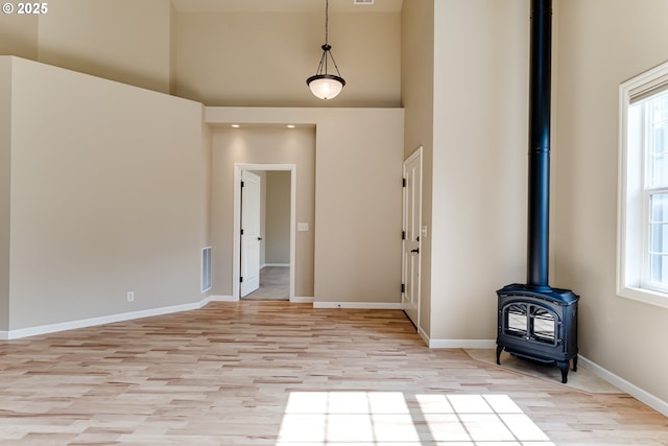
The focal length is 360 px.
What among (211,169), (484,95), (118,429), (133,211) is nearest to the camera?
(118,429)

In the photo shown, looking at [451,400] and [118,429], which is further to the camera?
[451,400]

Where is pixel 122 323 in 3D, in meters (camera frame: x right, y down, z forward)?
(-2.68, 1.27, 4.53)

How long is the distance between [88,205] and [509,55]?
16.7 ft

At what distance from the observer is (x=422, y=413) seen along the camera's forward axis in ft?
8.01

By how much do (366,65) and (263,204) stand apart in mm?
5685

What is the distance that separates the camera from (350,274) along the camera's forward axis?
17.9 ft

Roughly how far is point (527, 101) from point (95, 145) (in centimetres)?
502

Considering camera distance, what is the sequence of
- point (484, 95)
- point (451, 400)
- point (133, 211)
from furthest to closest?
point (133, 211), point (484, 95), point (451, 400)

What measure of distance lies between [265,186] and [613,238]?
30.4 feet

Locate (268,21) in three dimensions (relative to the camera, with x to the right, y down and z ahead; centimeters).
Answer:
(-105, -326, 577)

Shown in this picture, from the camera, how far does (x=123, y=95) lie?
15.3ft

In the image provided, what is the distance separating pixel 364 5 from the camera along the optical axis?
18.4 ft

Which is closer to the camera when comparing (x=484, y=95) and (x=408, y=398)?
(x=408, y=398)

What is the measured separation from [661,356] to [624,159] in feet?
4.75

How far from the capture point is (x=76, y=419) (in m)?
2.32

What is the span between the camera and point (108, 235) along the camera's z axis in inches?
179

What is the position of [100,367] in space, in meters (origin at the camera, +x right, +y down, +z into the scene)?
(-2.06, 1.27, 3.15)

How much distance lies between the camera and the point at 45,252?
13.4 feet

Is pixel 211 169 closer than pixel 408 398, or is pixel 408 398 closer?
pixel 408 398

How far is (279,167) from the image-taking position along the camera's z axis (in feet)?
19.1

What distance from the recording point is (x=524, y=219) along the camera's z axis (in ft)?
12.0

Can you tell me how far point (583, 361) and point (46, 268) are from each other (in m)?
5.66
